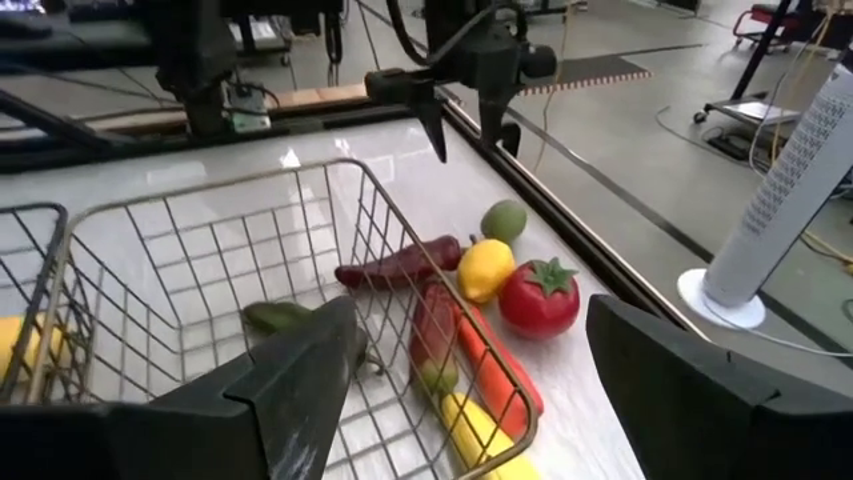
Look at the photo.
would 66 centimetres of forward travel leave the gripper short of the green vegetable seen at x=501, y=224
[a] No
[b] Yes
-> a
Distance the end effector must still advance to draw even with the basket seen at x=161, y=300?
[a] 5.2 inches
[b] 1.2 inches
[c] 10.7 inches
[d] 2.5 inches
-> c
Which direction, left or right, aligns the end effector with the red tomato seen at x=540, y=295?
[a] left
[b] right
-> b
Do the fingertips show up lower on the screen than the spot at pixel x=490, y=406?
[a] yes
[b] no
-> b
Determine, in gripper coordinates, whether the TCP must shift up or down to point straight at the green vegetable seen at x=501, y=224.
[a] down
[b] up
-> a
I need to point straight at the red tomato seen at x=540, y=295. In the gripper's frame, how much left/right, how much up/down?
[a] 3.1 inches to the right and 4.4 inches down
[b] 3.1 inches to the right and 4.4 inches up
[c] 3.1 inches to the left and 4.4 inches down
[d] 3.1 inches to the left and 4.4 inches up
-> a
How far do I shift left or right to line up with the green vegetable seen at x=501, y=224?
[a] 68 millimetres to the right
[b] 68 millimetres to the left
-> a
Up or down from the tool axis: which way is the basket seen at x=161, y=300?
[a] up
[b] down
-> b
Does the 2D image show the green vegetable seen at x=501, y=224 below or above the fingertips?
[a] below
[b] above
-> b
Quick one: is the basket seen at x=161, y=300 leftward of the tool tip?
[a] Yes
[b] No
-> a
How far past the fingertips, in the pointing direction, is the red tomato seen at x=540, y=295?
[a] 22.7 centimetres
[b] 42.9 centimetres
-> a
